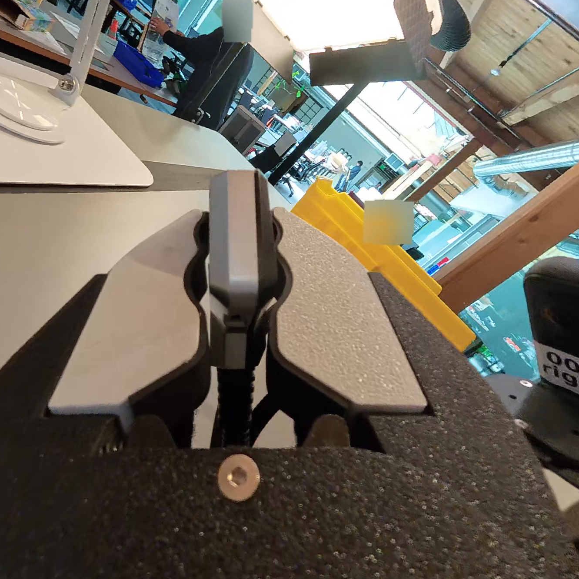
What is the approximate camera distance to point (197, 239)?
0.104m

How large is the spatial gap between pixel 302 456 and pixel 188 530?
0.018 metres

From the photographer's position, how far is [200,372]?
0.073 metres

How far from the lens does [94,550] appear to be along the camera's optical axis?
0.147 ft

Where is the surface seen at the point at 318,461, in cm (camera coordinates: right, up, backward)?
(0.3, -2.4, -5.7)

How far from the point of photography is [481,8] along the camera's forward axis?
354.0 cm

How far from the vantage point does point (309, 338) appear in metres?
0.079

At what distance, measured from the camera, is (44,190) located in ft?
0.671

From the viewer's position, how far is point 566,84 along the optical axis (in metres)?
3.747

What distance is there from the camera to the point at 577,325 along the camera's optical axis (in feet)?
0.686

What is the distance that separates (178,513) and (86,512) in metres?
0.012

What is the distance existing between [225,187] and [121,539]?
3.00 inches

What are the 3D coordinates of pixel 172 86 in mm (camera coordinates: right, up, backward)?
(-954, 1621, -2442)

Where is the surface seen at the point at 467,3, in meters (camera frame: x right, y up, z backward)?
(2.005, 3.359, -3.962)

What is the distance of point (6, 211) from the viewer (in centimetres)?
17.1
